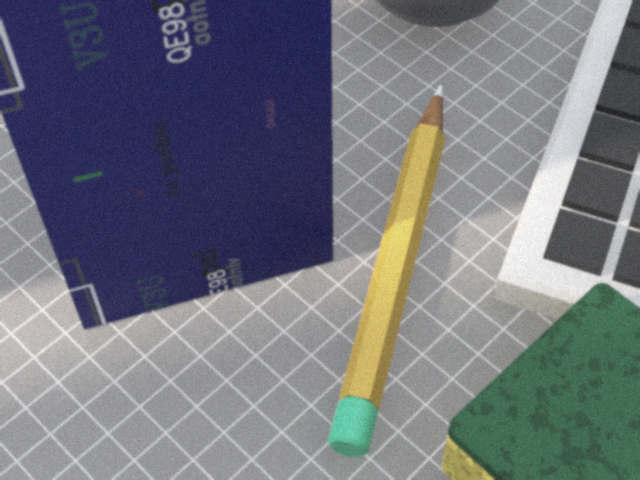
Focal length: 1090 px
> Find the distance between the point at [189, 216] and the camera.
~27.3 centimeters
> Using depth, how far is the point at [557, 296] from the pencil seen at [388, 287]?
~4.5 centimeters
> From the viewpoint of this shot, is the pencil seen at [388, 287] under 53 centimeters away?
Yes
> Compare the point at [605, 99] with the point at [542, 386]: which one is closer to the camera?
The point at [542, 386]
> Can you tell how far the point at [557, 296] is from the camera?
~29.0 centimeters
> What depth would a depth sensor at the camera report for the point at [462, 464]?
~26.0 centimeters
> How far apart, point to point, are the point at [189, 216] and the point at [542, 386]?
~9.6 centimeters
